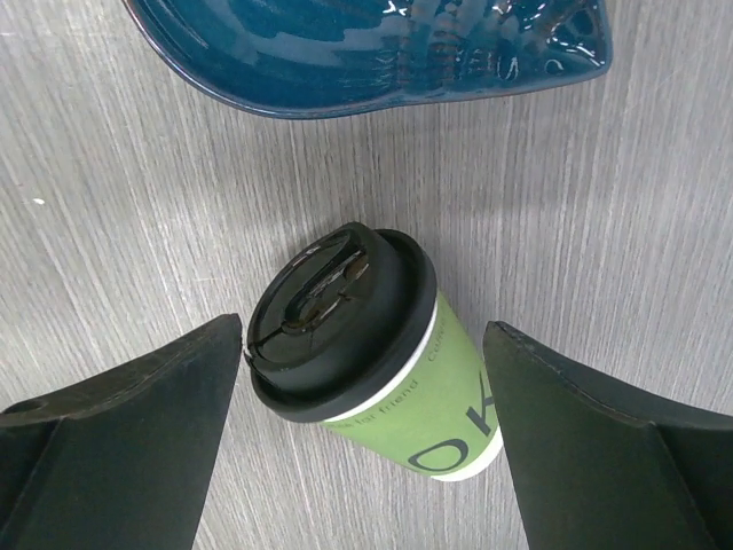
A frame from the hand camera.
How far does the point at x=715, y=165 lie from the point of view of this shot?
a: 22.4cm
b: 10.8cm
a
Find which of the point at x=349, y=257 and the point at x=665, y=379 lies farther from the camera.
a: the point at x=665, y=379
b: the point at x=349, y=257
a
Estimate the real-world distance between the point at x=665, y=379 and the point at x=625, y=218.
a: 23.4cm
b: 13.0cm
b
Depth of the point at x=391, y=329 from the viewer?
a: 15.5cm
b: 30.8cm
a
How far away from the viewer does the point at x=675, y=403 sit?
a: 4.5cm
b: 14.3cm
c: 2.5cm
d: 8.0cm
d
